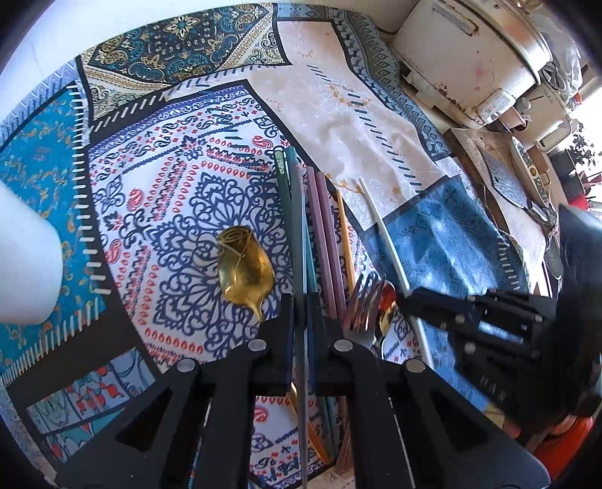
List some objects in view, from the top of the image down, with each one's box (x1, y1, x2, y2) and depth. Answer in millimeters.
gold spoon: [217, 226, 274, 323]; 130 mm
silver fork: [342, 272, 385, 349]; 142 mm
metal spoon: [373, 281, 397, 358]; 146 mm

